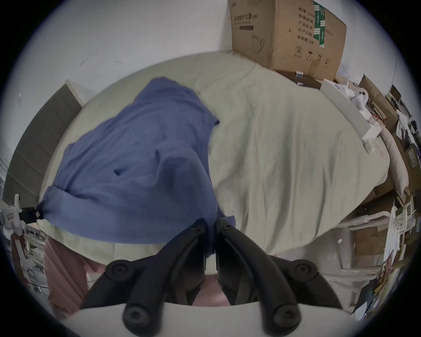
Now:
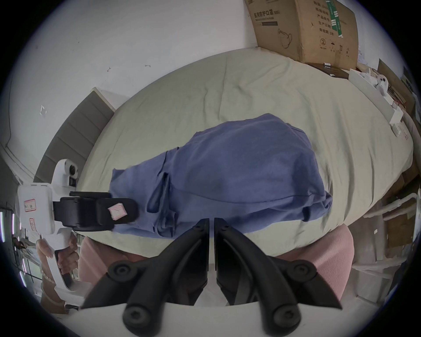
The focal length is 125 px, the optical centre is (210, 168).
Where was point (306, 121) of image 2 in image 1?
[241, 136]
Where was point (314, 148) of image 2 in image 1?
[236, 170]
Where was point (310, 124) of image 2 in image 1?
[244, 139]
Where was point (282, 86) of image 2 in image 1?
[231, 93]
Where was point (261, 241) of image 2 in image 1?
hidden
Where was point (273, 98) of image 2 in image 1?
[213, 108]
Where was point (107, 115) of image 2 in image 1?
[75, 110]
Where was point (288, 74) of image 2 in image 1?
[245, 80]
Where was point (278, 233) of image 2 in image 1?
hidden
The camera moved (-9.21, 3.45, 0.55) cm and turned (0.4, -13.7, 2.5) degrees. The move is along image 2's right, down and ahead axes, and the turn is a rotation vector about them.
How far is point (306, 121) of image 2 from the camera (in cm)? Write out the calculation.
In image 1: (241, 136)
Lens distortion: too large to triangulate
Depth ≈ 19.0 cm
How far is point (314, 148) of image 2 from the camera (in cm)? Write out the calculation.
In image 1: (236, 170)
Lens distortion: too large to triangulate
Depth ≈ 16.1 cm
